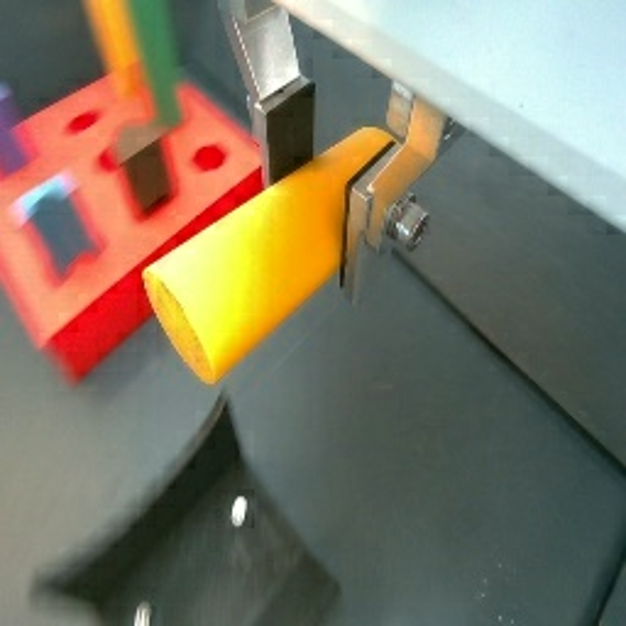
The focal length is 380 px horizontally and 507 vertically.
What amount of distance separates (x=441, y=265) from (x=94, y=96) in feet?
1.325

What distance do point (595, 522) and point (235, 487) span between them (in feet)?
0.851

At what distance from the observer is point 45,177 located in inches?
14.47

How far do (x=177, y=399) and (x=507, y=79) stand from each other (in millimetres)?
304

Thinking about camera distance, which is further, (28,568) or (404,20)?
(28,568)

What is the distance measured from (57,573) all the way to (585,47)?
0.256 metres

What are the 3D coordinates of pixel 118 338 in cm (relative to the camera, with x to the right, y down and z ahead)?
(-16.6, 1.7, 33.7)

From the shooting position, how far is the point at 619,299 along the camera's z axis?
279mm

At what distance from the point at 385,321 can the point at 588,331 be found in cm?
15.6

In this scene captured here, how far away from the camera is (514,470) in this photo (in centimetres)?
28.9

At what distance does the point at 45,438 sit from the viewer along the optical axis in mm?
300

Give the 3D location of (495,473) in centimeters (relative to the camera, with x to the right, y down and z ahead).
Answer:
(14.4, 9.1, 28.8)

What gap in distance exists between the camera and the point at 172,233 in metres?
0.333

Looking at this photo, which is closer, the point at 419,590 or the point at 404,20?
the point at 404,20

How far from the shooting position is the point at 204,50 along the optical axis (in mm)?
538

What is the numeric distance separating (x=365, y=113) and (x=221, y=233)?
12.98 inches

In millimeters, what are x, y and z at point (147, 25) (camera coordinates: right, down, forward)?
(-141, -193, 338)

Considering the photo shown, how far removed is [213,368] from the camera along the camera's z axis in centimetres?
10.2

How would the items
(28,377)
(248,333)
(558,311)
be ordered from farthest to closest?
(28,377) > (558,311) > (248,333)

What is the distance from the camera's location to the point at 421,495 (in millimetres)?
281

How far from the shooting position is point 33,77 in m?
0.451

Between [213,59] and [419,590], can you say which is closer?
[419,590]

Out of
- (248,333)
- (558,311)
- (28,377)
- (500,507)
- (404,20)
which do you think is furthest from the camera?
(28,377)
